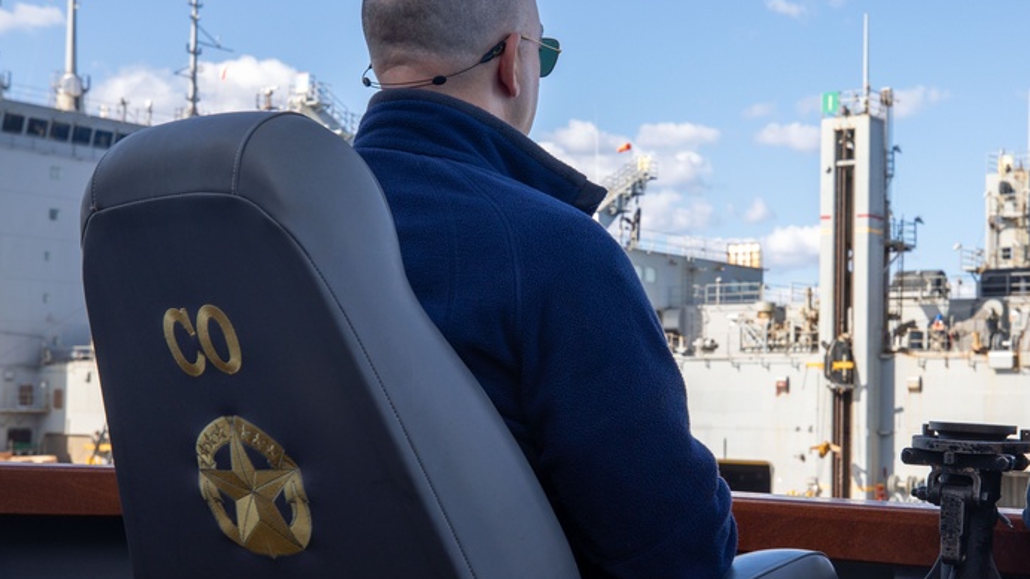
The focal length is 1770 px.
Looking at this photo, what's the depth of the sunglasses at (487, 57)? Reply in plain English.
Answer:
Its depth is about 2.14m.
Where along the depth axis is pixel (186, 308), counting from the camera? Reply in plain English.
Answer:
Pixel (186, 308) sits about 1.81m away.
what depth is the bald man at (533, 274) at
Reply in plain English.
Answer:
Depth: 1.90m.
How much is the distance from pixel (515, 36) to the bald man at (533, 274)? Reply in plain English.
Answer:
Close to 0.39m.
